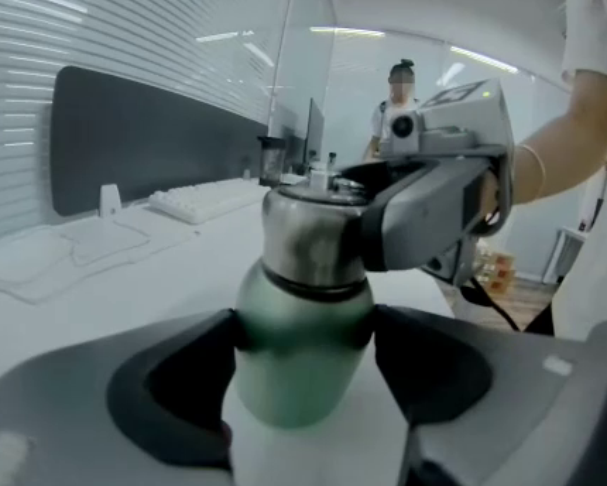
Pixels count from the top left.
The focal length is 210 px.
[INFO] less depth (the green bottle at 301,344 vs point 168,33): The green bottle at 301,344
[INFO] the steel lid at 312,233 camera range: 3 inches
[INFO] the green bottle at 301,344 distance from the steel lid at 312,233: 2 inches
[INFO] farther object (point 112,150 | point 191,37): Point 191,37
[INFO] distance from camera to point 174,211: 14 inches
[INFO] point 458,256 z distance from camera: 5 inches
